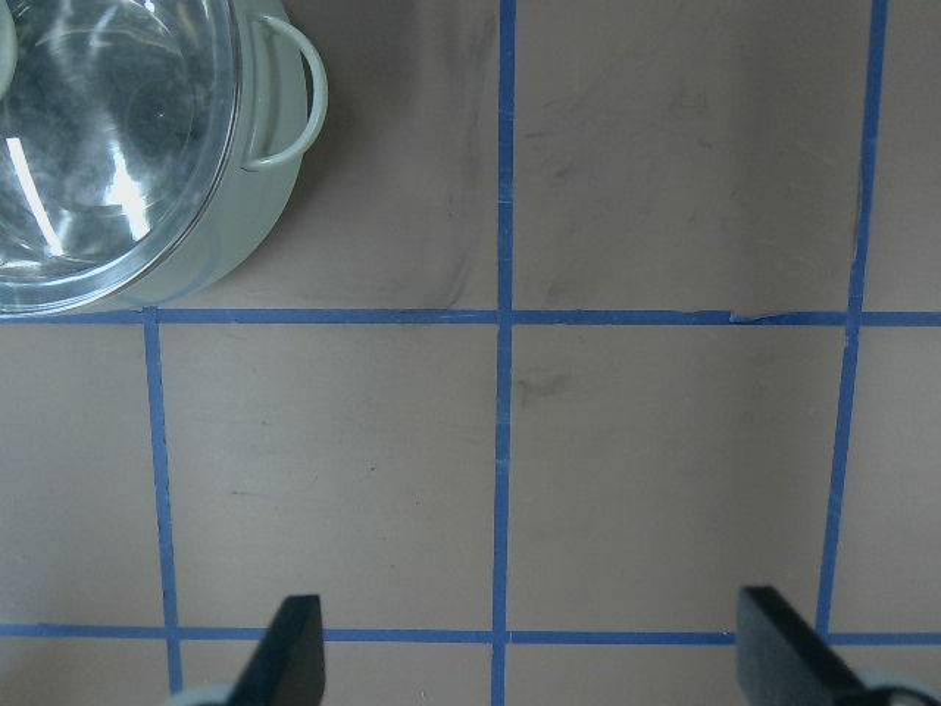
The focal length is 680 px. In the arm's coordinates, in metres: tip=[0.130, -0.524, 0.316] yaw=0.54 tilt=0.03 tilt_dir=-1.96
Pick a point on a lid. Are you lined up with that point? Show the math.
Lid: at (119, 99)
Going straight down, the gripper lands at: (502, 387)
Gap right in the picture: about -0.214 m
Gap up in the picture: about 0.180 m
Picture right, in the arm's axes = (cos(yaw), sin(yaw)) = (cos(0.54), sin(0.54)) = (0.858, 0.514)
Picture up, in the arm's axes = (-sin(yaw), cos(yaw)) = (-0.514, 0.858)
Move = gap right * picture right + gap up * picture up = -0.214 * (0.858, 0.514) + 0.180 * (-0.514, 0.858) = (-0.276, 0.044) m
Target = tip + move = (0.130, -0.524) + (-0.276, 0.044) = (-0.146, -0.480) m
Length of the move = sqrt((-0.276)^2 + 0.044^2) = 0.279 m
Lined up (within 0.02 m)? 0.279 >= 0.02, so no
